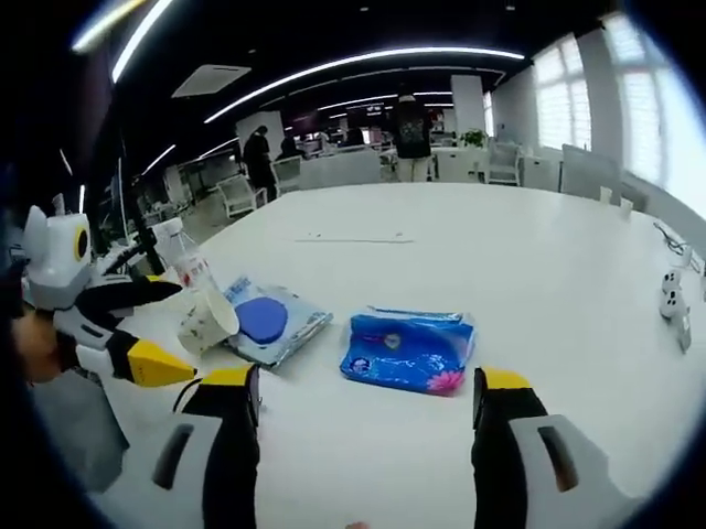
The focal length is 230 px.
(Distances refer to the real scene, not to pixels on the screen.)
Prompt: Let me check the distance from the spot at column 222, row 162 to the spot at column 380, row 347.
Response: Approximately 605.8 centimetres.

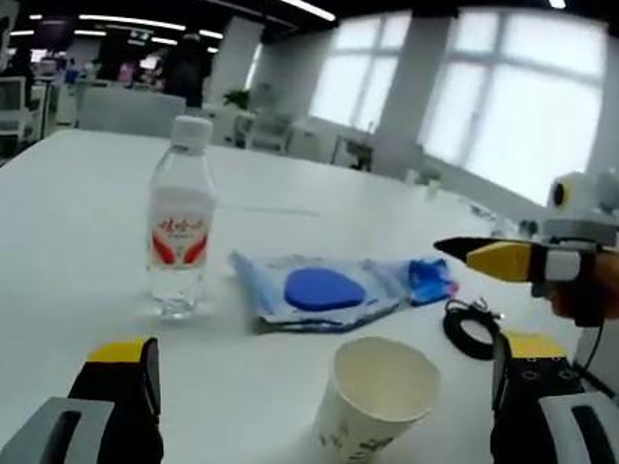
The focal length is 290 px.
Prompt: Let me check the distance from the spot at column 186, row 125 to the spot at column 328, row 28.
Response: Approximately 517.3 centimetres.

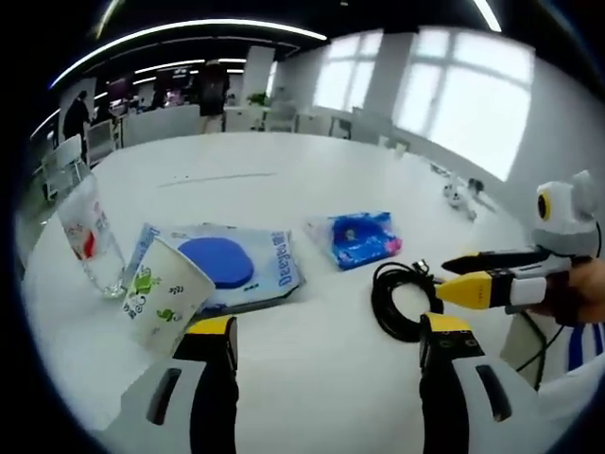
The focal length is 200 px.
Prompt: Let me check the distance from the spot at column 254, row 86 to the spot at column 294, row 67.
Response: Approximately 121.7 centimetres.

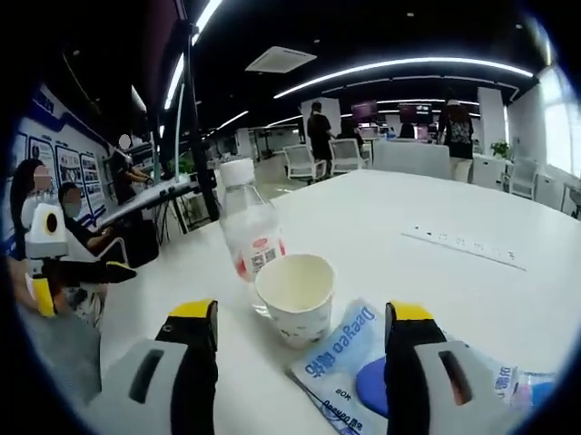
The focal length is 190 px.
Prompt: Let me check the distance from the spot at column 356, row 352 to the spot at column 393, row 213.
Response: Approximately 36.7 centimetres.

